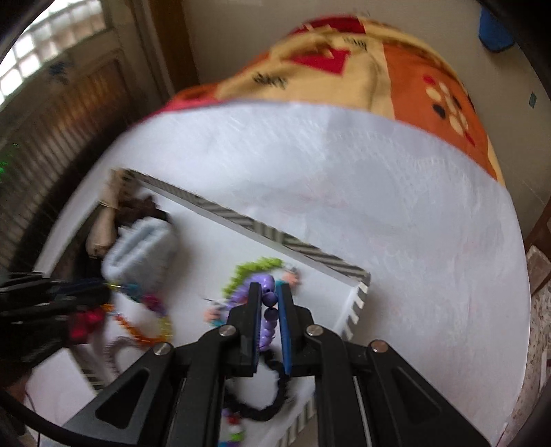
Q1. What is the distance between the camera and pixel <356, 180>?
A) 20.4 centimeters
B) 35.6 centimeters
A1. A

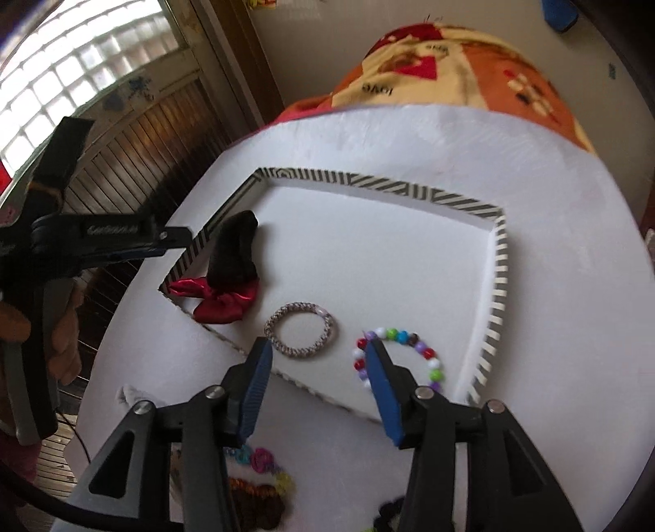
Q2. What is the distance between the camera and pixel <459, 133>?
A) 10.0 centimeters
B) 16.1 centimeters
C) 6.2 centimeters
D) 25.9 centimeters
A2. D

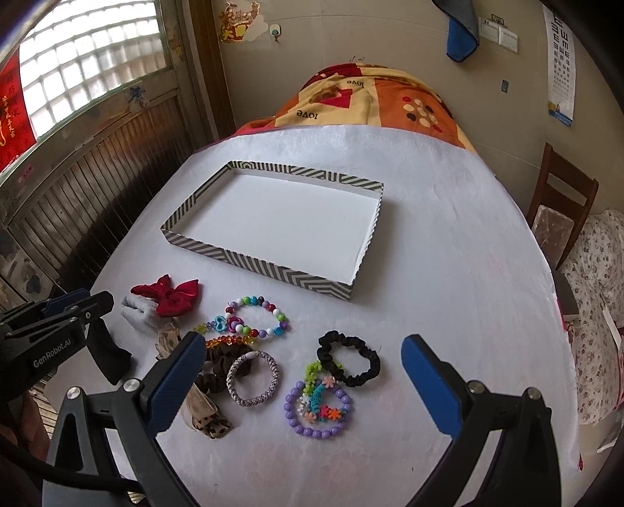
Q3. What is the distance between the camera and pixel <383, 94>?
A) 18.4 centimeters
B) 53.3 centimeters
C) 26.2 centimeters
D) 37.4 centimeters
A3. B

